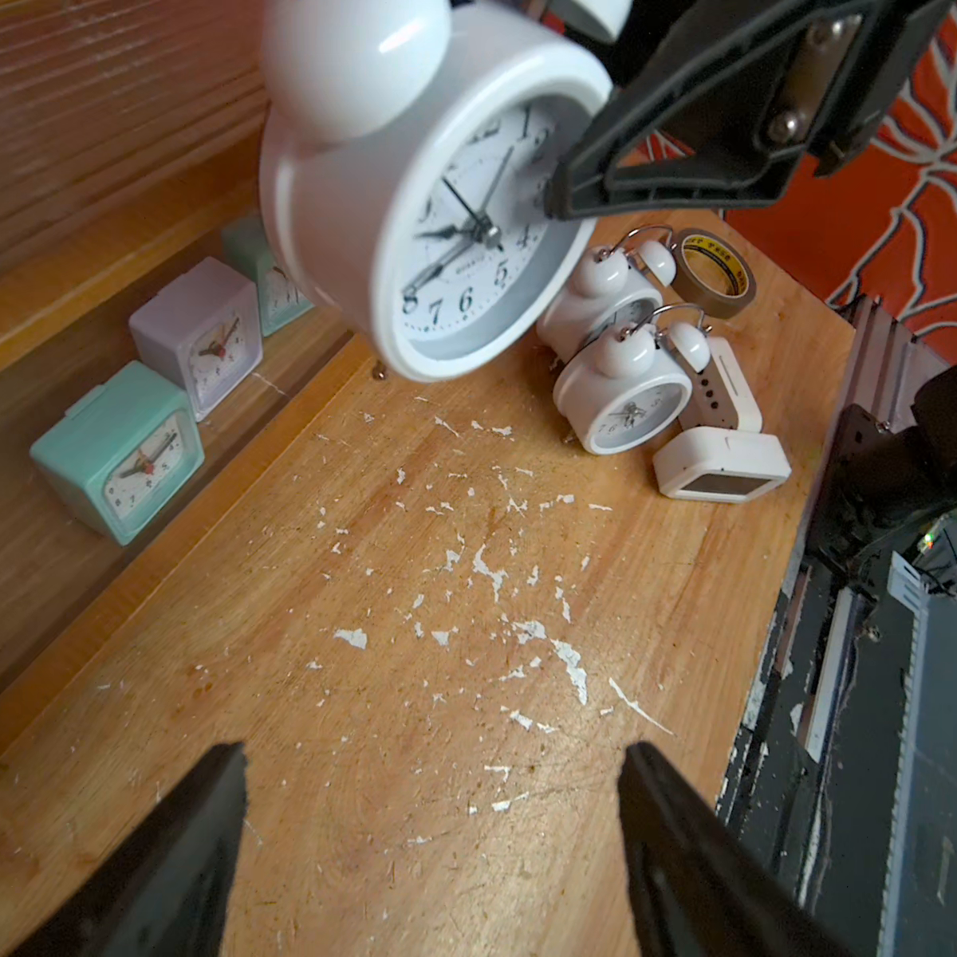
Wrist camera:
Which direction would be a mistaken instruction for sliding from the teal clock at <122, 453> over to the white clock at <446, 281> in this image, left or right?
left
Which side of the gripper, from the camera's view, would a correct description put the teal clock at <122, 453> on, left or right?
left
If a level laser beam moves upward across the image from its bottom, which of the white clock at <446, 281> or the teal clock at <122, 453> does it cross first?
the teal clock
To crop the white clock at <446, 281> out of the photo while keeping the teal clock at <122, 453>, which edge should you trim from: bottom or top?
top
